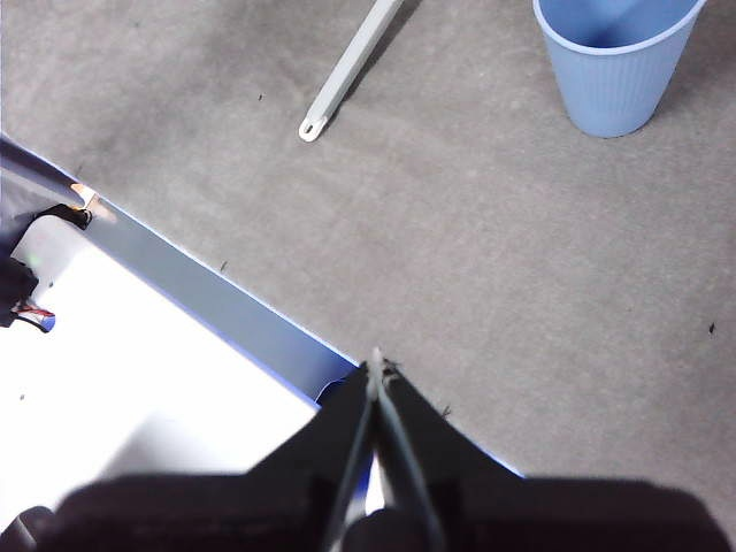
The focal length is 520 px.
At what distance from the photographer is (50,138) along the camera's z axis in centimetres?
55.9

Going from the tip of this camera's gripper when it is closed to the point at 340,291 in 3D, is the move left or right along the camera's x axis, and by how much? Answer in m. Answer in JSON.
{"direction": "left", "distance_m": 0.027}

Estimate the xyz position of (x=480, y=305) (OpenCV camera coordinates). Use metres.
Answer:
(0.069, 0.021, 0.346)

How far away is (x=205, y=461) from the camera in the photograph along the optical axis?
0.405 meters

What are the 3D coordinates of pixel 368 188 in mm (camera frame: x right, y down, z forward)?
(-7, -67, 402)

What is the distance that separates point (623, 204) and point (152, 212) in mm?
390

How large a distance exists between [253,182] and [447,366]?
9.07 inches

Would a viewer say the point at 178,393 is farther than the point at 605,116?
Yes

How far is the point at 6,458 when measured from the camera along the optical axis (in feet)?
1.490

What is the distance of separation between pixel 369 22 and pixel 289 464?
41.7 cm

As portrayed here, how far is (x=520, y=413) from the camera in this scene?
0.320 meters

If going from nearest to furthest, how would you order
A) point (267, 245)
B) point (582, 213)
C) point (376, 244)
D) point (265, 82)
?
point (582, 213) < point (376, 244) < point (267, 245) < point (265, 82)

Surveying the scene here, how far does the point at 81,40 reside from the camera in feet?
1.925

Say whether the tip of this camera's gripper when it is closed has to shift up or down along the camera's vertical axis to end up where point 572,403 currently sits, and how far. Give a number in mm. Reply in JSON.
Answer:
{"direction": "down", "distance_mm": 51}

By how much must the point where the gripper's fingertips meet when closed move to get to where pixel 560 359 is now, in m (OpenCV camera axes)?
(0.113, 0.026, 0.186)

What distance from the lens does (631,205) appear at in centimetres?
32.8

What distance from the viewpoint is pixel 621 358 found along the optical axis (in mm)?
308

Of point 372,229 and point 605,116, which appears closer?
point 605,116

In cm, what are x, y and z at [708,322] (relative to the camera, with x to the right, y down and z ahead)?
(18.9, 2.7, 29.6)

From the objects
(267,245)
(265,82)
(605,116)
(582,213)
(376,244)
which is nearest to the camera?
(605,116)

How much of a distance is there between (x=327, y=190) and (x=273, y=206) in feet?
0.163

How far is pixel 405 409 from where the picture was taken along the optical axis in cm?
10.2

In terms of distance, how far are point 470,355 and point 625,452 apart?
10.2cm

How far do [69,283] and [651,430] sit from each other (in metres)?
0.524

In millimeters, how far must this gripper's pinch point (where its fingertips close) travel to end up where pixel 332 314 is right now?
253

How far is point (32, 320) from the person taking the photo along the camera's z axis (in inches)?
19.85

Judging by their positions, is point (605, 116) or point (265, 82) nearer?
point (605, 116)
